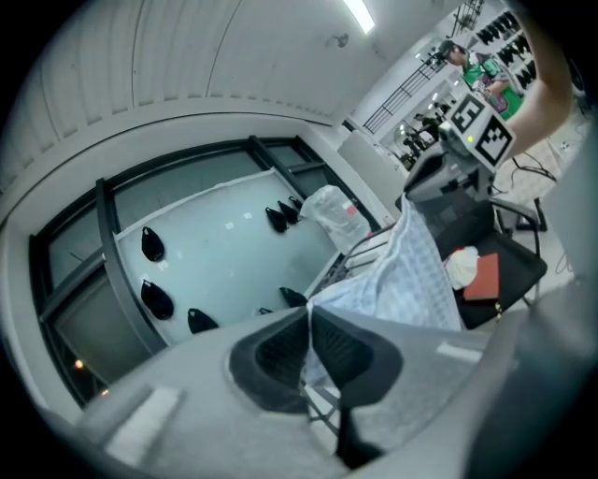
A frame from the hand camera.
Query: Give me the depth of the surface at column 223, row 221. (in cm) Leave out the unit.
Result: 101.0
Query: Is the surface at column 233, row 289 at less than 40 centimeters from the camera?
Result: No.
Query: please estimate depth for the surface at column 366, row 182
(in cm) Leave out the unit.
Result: 190.2
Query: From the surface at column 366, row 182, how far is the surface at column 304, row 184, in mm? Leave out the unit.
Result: 949
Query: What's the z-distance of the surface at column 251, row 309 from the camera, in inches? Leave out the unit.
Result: 33.2
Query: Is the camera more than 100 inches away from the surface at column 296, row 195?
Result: No.
